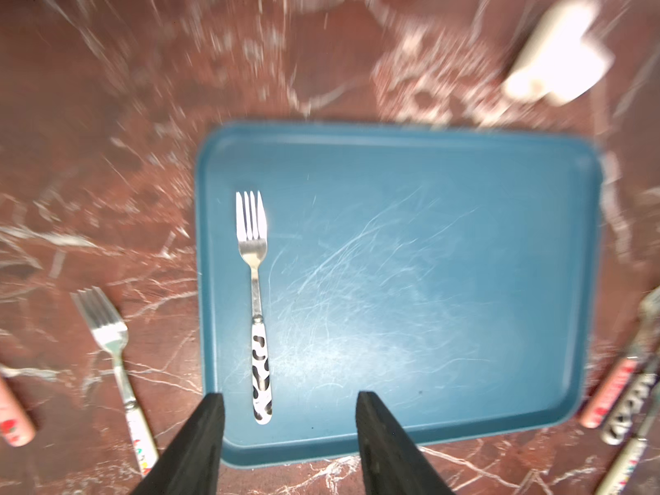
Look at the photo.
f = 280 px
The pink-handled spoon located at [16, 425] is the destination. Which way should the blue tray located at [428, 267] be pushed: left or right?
Left.

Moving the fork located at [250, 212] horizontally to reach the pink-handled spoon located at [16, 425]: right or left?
Left.

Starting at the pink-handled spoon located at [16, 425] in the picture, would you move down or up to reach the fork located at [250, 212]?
Up.

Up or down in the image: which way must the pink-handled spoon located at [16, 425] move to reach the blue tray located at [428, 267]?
Up.

